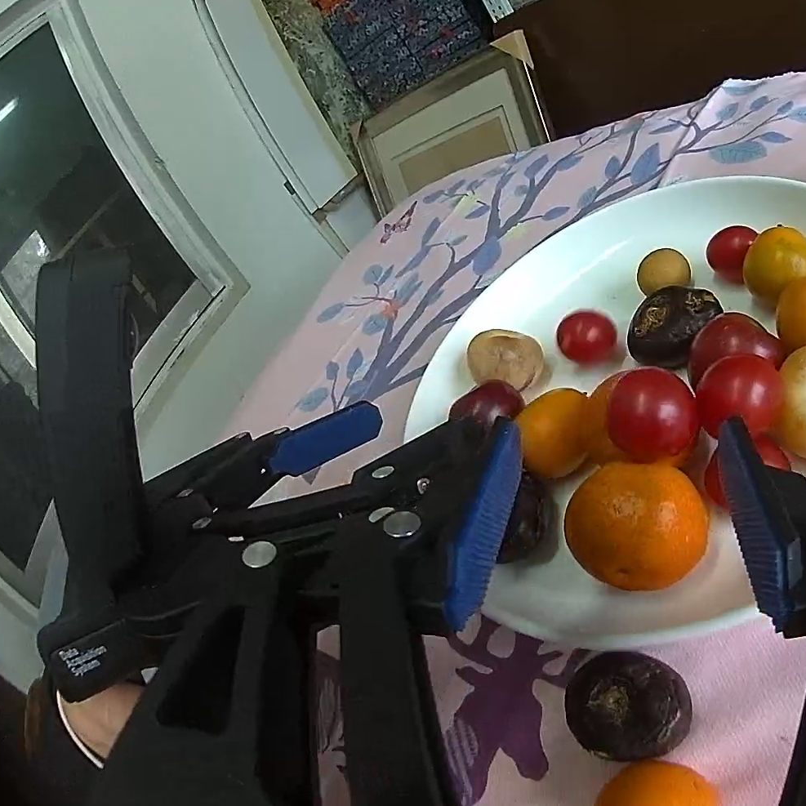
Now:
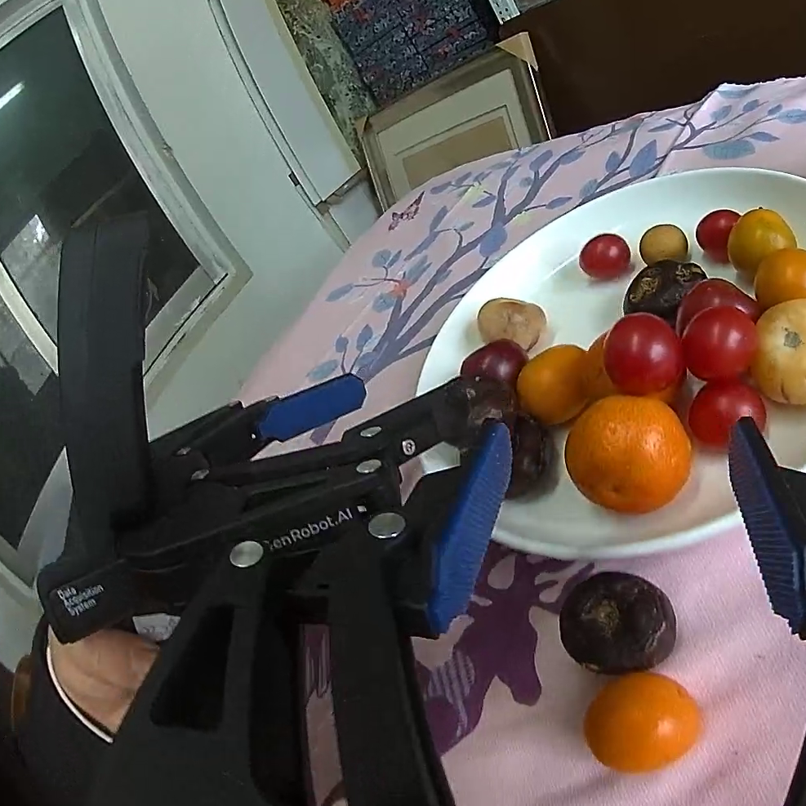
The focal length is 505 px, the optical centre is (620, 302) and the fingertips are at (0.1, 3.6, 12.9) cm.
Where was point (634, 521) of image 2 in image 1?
[645, 595]
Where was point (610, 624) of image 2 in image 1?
[619, 711]
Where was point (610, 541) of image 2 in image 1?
[618, 629]
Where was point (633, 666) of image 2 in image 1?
[644, 755]
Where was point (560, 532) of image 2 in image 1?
[563, 614]
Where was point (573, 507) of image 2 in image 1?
[576, 584]
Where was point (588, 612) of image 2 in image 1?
[595, 697]
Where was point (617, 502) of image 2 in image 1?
[625, 584]
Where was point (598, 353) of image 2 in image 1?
[601, 405]
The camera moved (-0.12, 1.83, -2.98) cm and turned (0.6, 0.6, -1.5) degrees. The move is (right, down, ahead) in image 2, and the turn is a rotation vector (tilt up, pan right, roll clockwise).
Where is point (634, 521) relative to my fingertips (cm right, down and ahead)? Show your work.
Match in image 1: (645, 595)
Lens distortion: too large to triangulate
Estimated depth ≈ 18.6 cm
Right of the camera ≈ 0.6 cm
Down from the camera ≈ 8.6 cm
From the fingertips = (right, down, depth) - fingertips = (0.6, 8.6, 18.6) - (0.1, 3.6, 12.9) = (0.5, 5.0, 5.7) cm
Is that point where the fingertips would close? no
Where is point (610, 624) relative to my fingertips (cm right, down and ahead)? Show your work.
Match in image 1: (619, 711)
Lens distortion: too large to triangulate
Estimated depth ≈ 14.7 cm
Right of the camera ≈ -0.4 cm
Down from the camera ≈ 11.0 cm
From the fingertips = (right, down, depth) - fingertips = (-0.4, 11.0, 14.7) - (0.1, 3.6, 12.9) = (-0.5, 7.4, 1.8) cm
Is that point where the fingertips would close? no
